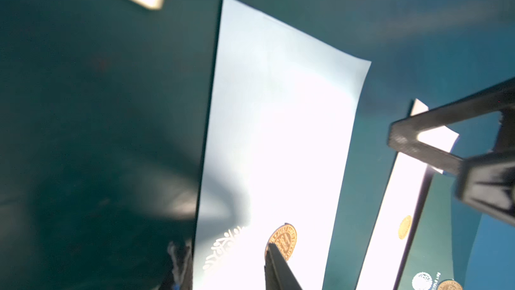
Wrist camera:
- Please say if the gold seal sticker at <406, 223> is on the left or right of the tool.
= right
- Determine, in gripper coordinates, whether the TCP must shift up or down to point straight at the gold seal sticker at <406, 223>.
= down
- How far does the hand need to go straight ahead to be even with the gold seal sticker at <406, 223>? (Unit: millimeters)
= 95
